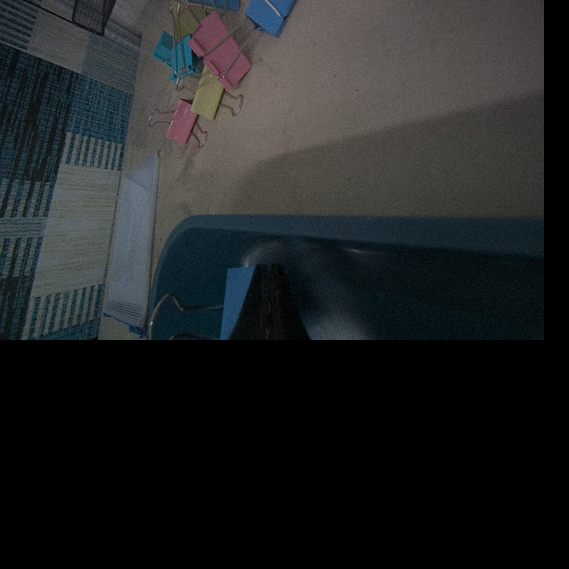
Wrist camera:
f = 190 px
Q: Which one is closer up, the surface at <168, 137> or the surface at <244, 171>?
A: the surface at <244, 171>
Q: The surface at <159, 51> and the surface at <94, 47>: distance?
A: 43.8 cm
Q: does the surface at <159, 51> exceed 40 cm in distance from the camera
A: nope
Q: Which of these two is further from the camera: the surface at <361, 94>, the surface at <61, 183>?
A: the surface at <61, 183>
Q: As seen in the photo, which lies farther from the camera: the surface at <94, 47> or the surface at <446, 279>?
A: the surface at <94, 47>
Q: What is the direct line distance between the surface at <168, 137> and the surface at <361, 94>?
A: 22.7 cm
